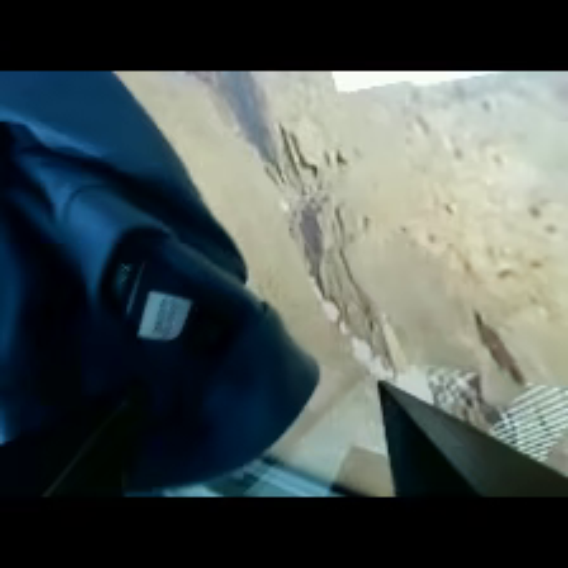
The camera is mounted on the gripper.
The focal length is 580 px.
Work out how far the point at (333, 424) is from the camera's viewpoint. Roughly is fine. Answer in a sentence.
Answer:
The range from the camera to the point at (333, 424) is 23 cm.
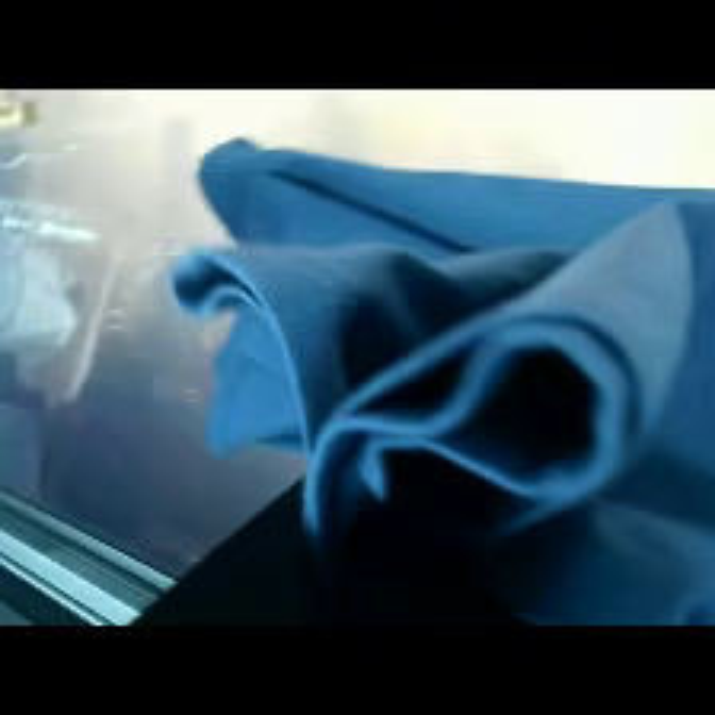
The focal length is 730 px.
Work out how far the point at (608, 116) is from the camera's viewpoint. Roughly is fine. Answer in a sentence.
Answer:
The range from the camera to the point at (608, 116) is 32 cm.
